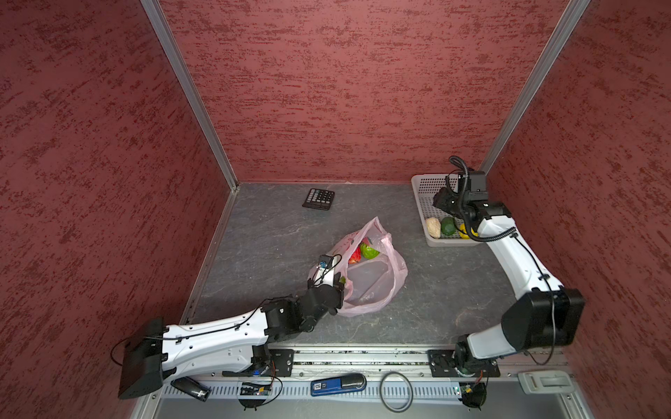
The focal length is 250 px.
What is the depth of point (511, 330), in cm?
48.1
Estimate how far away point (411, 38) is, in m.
0.786
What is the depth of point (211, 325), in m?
0.482
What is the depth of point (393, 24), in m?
0.755
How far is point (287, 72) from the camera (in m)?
0.873
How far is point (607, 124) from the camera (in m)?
0.652
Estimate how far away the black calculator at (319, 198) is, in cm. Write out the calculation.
Opposite edges: (305, 196), (333, 201)
Physical size ~ 12.6 cm
Size in pixels = sqrt((333 - 305)**2 + (201 - 196)**2) = 28 px
Distance = focal length * physical size / size in pixels = 250 * 12.6 / 28 = 112.5 cm
